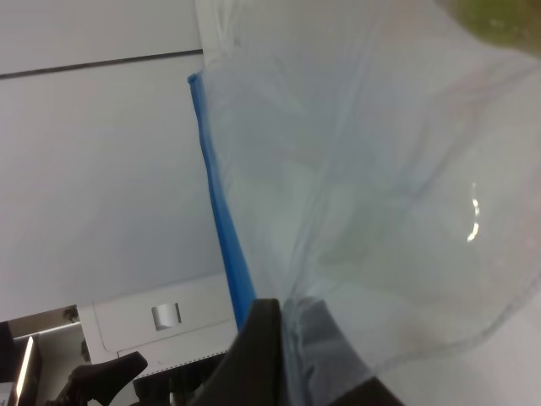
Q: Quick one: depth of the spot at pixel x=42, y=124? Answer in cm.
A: 61.2 cm
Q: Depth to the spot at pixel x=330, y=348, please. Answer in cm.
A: 9.3 cm
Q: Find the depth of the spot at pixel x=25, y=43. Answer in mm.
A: 567 mm
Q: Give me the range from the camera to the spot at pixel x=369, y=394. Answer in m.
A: 0.081 m
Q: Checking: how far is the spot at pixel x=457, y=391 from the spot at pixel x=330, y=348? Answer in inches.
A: 9.2 in
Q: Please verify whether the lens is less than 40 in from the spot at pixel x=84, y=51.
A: yes
